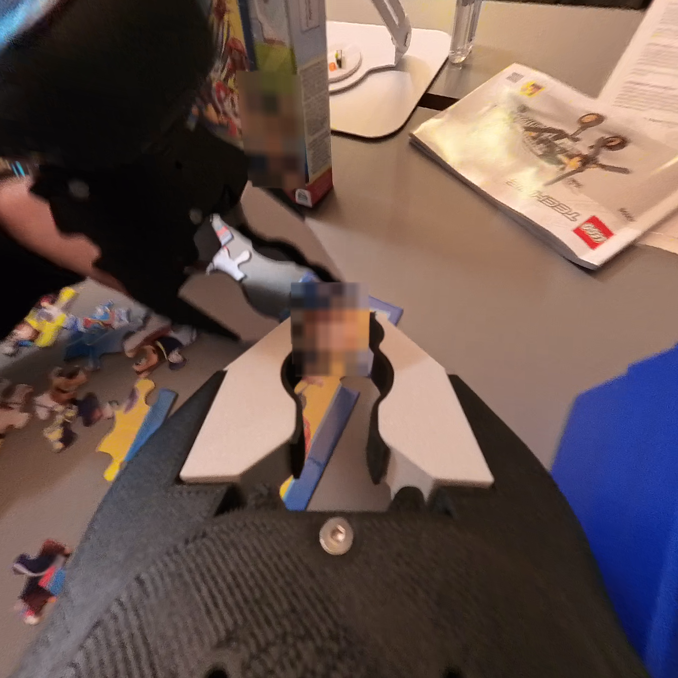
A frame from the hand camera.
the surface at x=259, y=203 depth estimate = 6 in.
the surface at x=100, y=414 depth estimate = 9 in.
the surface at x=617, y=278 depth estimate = 8 in.
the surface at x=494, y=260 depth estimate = 9 in.
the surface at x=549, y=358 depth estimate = 7 in.
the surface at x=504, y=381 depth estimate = 7 in.
